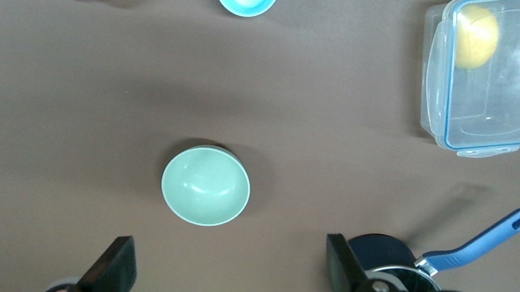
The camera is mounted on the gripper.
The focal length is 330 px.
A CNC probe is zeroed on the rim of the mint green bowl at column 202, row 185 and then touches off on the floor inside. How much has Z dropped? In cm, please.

3.9cm

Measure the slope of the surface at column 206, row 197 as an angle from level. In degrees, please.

26°

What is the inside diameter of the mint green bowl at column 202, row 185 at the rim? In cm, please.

12.8cm

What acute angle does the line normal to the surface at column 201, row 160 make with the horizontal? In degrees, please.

83°

